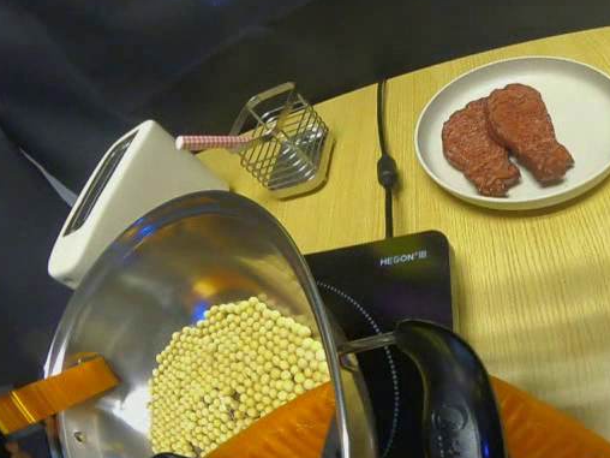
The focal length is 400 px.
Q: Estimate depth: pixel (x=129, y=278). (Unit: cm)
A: 25.4
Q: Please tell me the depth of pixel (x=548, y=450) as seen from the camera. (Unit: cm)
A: 6.8
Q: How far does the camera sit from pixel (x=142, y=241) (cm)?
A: 24.4
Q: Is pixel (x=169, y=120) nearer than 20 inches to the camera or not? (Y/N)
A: N.
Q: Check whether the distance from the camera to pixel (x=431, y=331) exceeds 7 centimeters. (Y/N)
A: Y.
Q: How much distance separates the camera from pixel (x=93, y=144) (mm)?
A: 660
